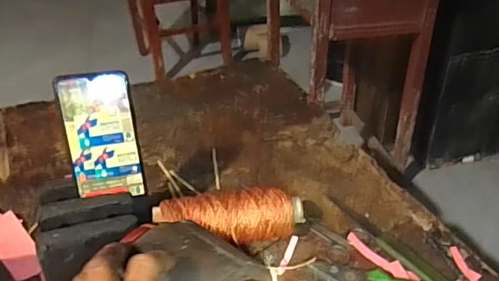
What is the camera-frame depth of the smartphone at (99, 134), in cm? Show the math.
Edges: (89, 73), (109, 194)
Actual size parallel to the image plane ≈ 13.9 cm
Apparent size = √((109 − 89)² + (194 − 73)²) = 123 px
Focal length ≈ 480 px
Depth = focal length × actual size / apparent size = 480 × 13.9 / 123 = 54.2 cm
